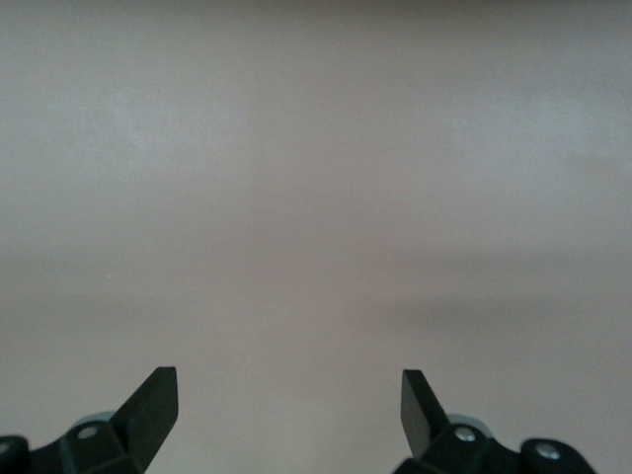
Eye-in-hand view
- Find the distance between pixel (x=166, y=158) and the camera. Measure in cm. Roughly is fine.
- I'd say 56cm.
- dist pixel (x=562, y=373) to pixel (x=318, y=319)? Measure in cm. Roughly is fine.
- They're about 41cm apart.
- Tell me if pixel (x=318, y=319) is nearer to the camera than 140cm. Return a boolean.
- true
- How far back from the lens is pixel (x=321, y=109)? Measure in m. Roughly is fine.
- That's 0.55m.
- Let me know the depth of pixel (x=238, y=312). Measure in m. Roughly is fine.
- Maybe 0.60m.
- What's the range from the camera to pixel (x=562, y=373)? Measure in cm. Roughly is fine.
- Close to 62cm.
